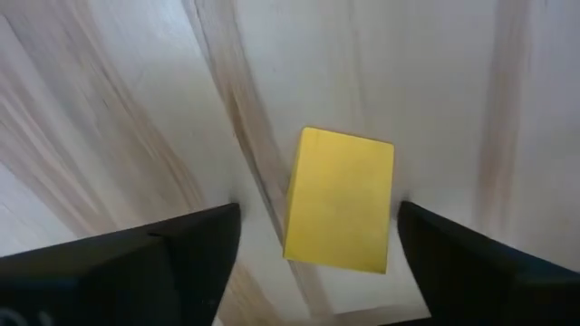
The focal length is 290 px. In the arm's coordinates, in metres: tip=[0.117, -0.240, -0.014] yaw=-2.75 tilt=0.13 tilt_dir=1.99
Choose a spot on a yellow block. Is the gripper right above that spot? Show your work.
Yellow block: pixel (339, 194)
Where the gripper would land: (320, 217)
Error right in the image ≈ 0.004 m
Error up in the image ≈ 0.018 m
Image right, in the arm's axes = (cos(yaw), sin(yaw)) = (cos(-2.75), sin(-2.75)) = (-0.924, -0.382)
Image up, in the arm's axes = (-sin(yaw), cos(yaw)) = (0.382, -0.924)
Move = error right × image right + error up × image up = 0.004 × (-0.924, -0.382) + 0.018 × (0.382, -0.924) = (0.003, -0.018) m
Target = tip + move = (0.117, -0.240) + (0.003, -0.018) = (0.120, -0.258) m
Length of the move = √(0.003² + (-0.018)²) = 0.018 m
Lined up (within 0.02 m)? 0.018 < 0.02, so yes
